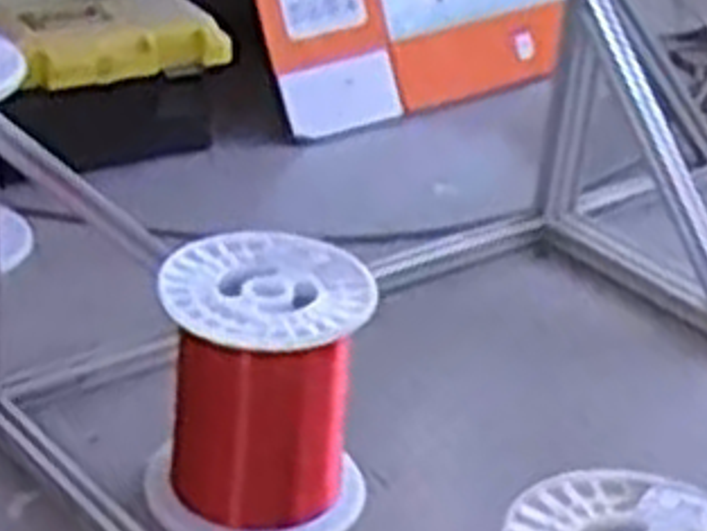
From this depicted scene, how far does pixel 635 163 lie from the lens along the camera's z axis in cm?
210.6

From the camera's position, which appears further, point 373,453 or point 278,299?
point 373,453

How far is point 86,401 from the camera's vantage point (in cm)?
162.1

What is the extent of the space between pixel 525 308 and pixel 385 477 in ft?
1.252

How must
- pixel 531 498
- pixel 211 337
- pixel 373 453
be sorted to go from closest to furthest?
pixel 531 498
pixel 211 337
pixel 373 453

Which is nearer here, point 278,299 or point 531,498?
point 531,498

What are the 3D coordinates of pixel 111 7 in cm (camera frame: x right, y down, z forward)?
(-33.8, -35.8, 223.6)

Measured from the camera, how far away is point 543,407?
1.726 m

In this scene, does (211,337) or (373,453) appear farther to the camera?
(373,453)

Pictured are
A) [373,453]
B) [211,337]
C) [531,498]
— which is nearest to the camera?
[531,498]

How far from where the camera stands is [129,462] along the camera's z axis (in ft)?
5.034

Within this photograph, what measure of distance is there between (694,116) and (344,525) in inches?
37.10

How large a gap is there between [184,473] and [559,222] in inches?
30.38

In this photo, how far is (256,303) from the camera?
139.8 centimetres

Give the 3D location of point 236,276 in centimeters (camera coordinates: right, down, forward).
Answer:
(-10.6, 1.0, 143.8)

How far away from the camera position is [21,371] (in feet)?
5.368

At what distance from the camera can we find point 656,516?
3.857 ft

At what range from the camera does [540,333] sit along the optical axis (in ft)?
6.008

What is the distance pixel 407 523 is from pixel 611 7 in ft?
2.487

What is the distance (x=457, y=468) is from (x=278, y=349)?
13.28 inches

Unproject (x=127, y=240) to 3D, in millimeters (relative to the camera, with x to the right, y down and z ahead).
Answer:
(-282, -31, 1980)

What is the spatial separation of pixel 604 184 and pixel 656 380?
419 millimetres

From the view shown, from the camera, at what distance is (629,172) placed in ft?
6.916
